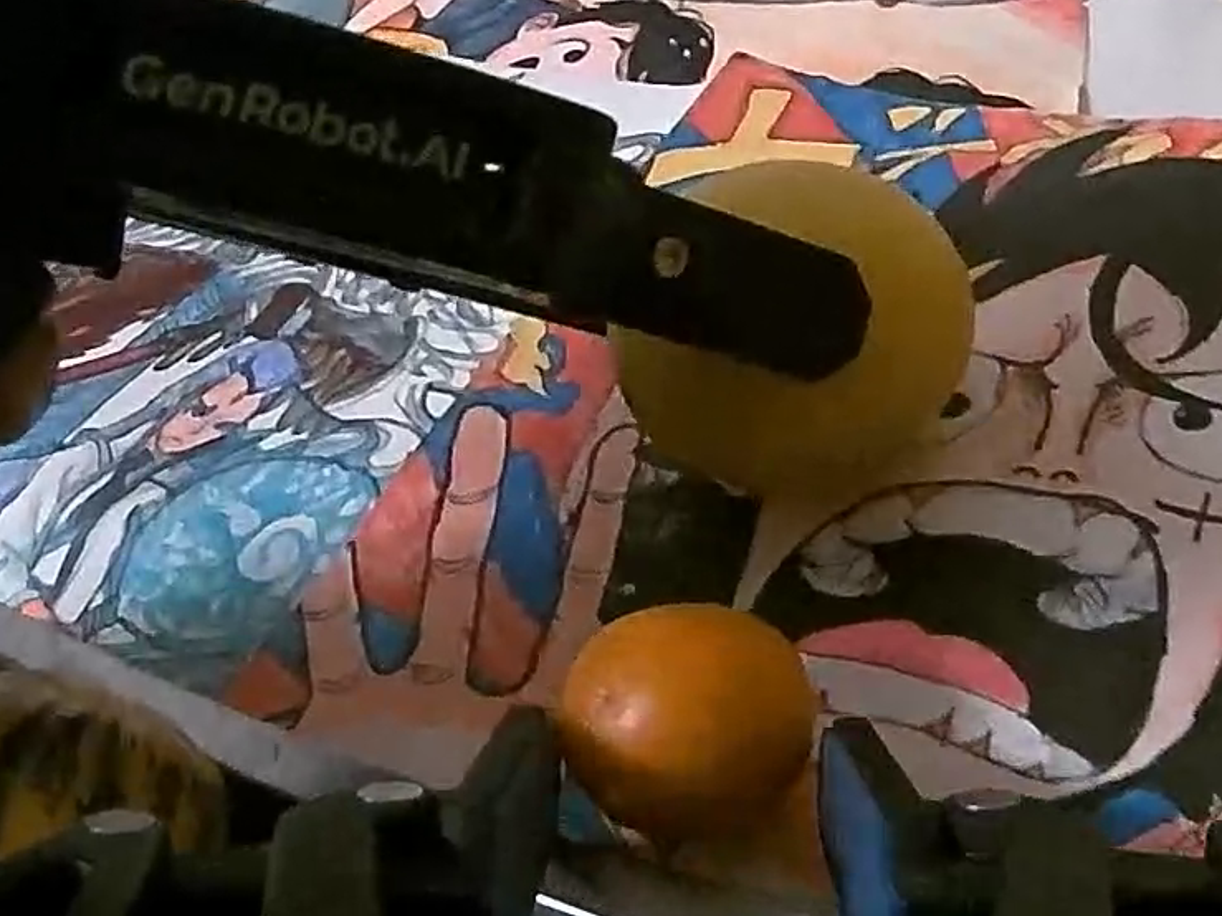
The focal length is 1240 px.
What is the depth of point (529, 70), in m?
0.380
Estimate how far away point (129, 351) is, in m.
0.314
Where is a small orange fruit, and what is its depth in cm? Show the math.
Position in the image: (688, 711)
Endpoints: (670, 606), (707, 836)
Apparent span = √((707 − 670)² + (836 − 606)²) = 233 px
Physical span ≈ 2.6 cm
Depth = focal length × physical span ÷ apparent span = 1240 × 2.6 ÷ 233 = 13.8 cm
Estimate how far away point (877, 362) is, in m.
0.186
